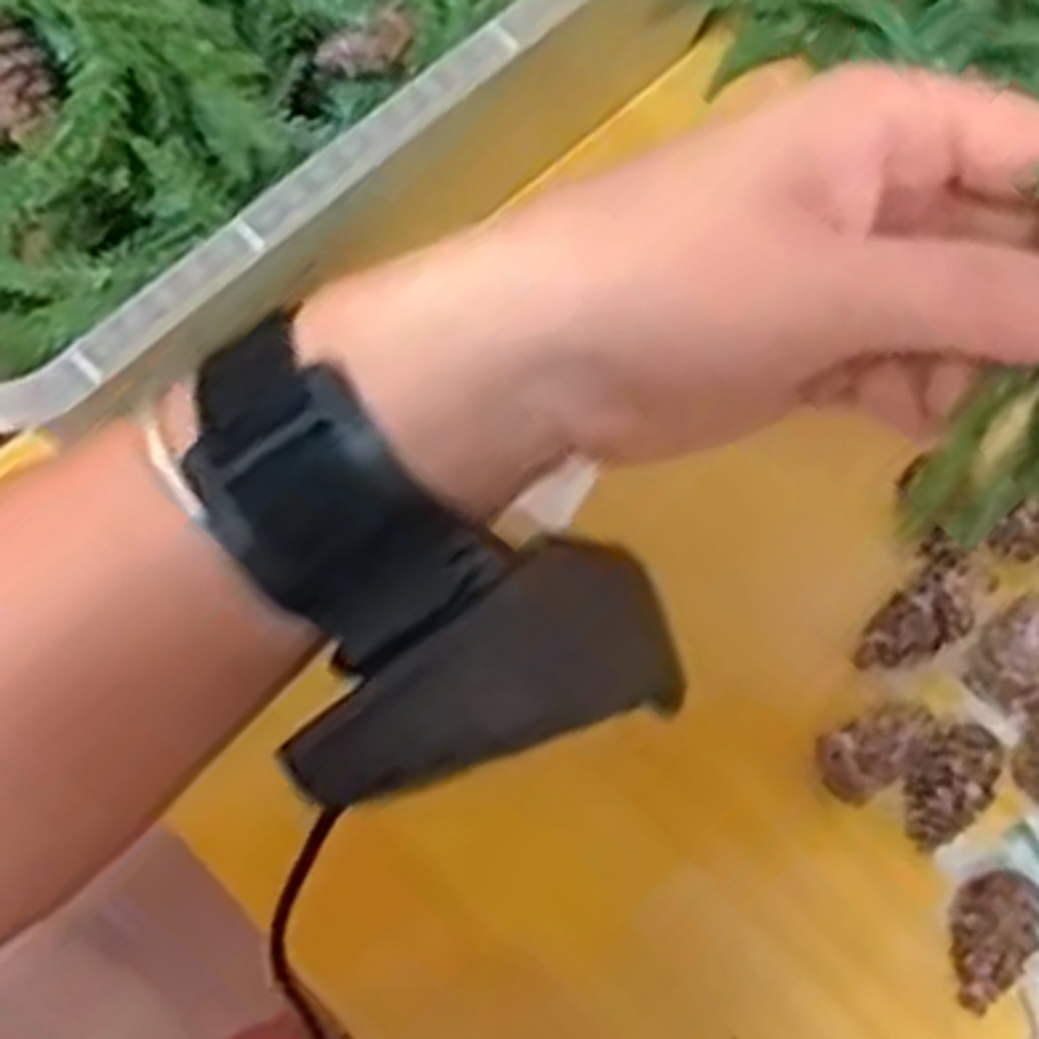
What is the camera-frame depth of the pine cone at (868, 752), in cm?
42.3
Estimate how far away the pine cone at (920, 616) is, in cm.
43.7
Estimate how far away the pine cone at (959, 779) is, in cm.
41.9
